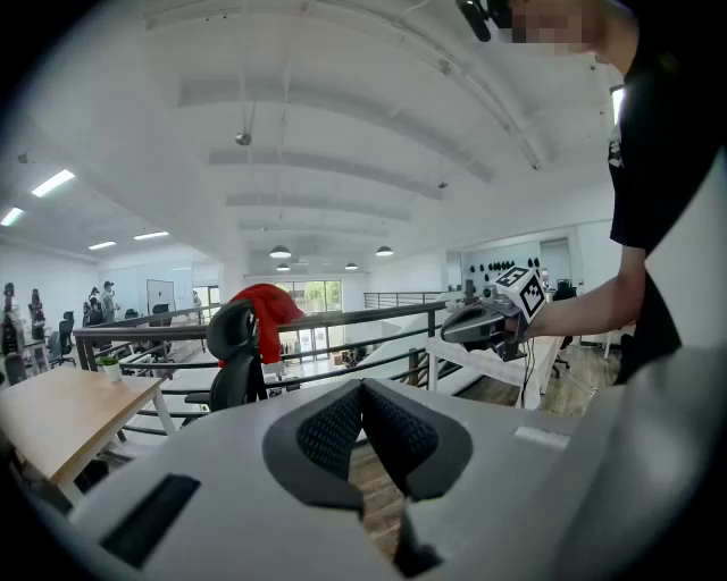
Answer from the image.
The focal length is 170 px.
> Is the red garment located at x=270, y=309 nearer the camera than point x=243, y=207, or is it the reverse?
The red garment located at x=270, y=309 is the nearer one.
> does the black office chair located at x=233, y=369 sit further than 2.6 feet away from the lens
Reply YES or NO.
NO
> Any idea how far the red garment located at x=270, y=309 is from the black office chair located at x=233, y=369?
The distance is about 0.7 feet.
> How much is the distance from point x=243, y=207 to point x=510, y=353?
Around 18.3 feet, point to point.
> Calculate the distance from point x=236, y=245 to point x=385, y=242.
Looks like 18.9 feet.
> Estimate the camera's range to point x=236, y=245.
It's 16.6 feet away.
